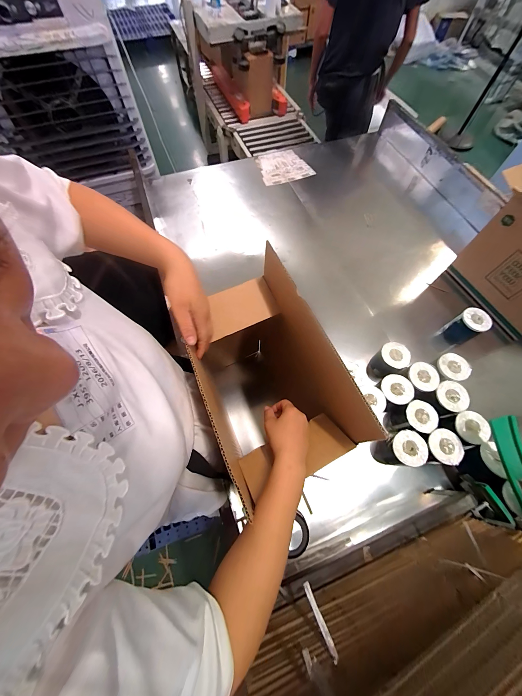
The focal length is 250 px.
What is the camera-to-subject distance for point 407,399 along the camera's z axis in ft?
2.46

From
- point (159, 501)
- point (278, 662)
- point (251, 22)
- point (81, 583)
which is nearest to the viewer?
point (81, 583)

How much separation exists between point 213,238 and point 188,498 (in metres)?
1.26

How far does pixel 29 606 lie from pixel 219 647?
18.3 centimetres

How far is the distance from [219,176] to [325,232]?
0.66 meters

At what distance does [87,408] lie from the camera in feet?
0.76

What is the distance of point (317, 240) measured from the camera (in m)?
1.22

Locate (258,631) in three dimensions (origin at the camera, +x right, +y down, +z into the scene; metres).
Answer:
(-0.002, 0.292, 0.260)

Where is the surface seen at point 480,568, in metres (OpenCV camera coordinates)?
(0.383, 0.383, 0.439)

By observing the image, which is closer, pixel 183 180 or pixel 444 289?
pixel 444 289

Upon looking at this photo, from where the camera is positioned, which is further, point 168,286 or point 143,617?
point 168,286

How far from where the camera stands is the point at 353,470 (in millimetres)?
860

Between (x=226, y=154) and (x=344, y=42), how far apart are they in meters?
1.10

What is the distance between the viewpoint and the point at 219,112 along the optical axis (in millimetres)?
2030

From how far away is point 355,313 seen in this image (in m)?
1.08

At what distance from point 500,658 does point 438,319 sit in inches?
40.00

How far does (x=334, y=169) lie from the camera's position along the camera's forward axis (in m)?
1.46

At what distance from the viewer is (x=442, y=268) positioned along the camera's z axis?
42.56 inches

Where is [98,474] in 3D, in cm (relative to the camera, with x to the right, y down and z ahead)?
(-13.9, 10.8, 21.6)

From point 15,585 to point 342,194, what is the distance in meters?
1.63

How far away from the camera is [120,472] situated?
23.2 cm

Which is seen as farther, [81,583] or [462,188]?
[462,188]

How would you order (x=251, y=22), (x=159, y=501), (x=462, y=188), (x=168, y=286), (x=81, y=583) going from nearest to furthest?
(x=81, y=583) < (x=159, y=501) < (x=168, y=286) < (x=462, y=188) < (x=251, y=22)
